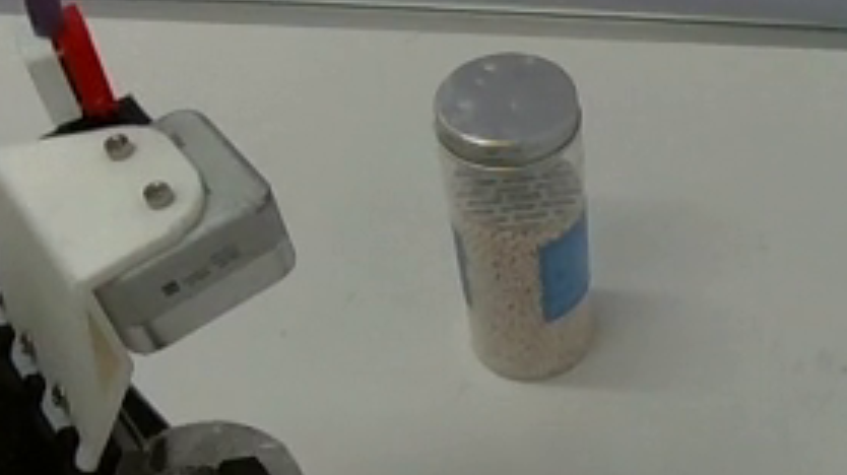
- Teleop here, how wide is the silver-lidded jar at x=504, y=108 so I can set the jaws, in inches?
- I'd say 2.2 inches.
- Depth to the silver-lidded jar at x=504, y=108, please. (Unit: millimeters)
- Close to 466 millimeters.
